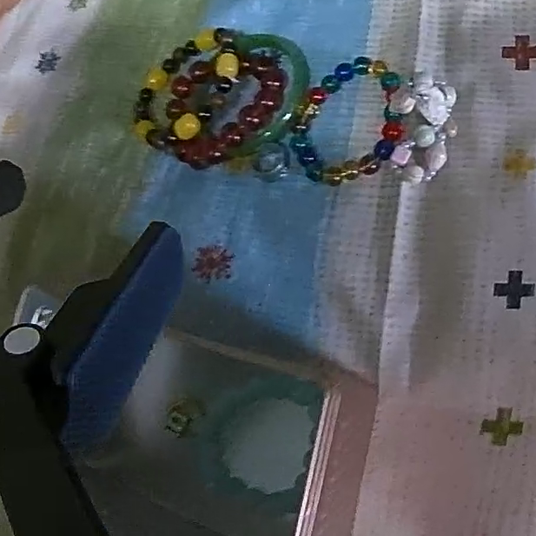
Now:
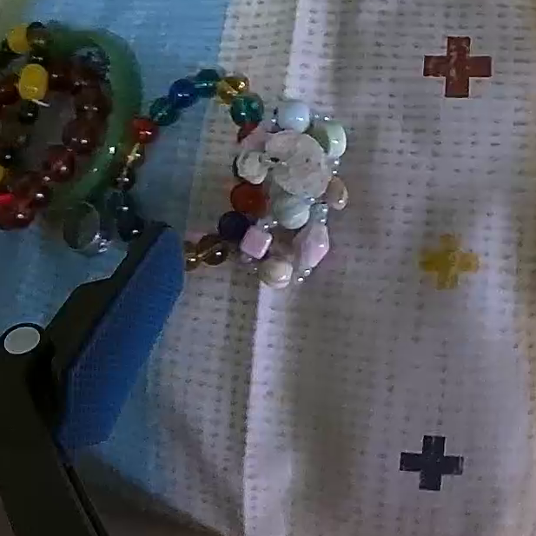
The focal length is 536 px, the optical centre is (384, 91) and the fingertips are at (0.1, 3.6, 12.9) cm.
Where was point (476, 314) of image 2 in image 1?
out of view
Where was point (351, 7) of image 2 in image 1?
[454, 19]
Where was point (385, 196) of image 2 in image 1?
[481, 129]
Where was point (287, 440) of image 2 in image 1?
[416, 287]
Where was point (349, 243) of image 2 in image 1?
[458, 157]
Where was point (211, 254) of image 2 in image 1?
[368, 167]
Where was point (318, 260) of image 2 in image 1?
[440, 165]
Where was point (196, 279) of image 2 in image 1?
[354, 186]
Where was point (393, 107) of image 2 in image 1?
[484, 77]
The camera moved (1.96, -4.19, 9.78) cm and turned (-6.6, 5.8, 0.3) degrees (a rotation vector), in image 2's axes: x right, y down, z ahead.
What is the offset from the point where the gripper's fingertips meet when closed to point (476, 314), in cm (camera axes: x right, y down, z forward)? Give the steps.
Same point in image 1: out of view, so can't triangulate
Depth ≈ 13.5 cm
Right of the camera ≈ 2.5 cm
Down from the camera ≈ 6.0 cm
From the fingertips = (right, down, depth) − fingertips = (2.5, 6.0, 13.5) − (0.1, 3.6, 12.9) = (2.4, 2.4, 0.6) cm
Would the fingertips close on that exact spot? no
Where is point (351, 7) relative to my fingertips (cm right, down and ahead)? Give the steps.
Same point in image 1: (454, 19)
Lens distortion: small
Without the rotation = (454, 19) rotated by (6.6, -5.8, -0.3) degrees = (400, -45)
Disparity in y = -45 − 7 = -52 px
Pixels from centre = -45 − 91 = -136 px
Depth = (focal length × move down − pixels from centre × move ahead) / disparity = (536 × (-4.19) − (-136) × 9.78) / (-52) = (-2245.84 − (-1330.08)) / (-52) = -915.76 / (-52) = 17.6 cm
Right of the camera = (x − centre x) × depth / focal length = (351 − 384) × 17.6 / 536 = -1.1 cm
Down from the camera = (y − centre y) × depth / focal length = (7 − 91) × 17.6 / 536 = -2.8 cm
From the fingertips = (right, down, depth) − fingertips = (-1.1, -2.8, 17.6) − (0.1, 3.6, 12.9) = (-1.2, -6.4, 4.7) cm
Would the fingertips close on that exact spot? no
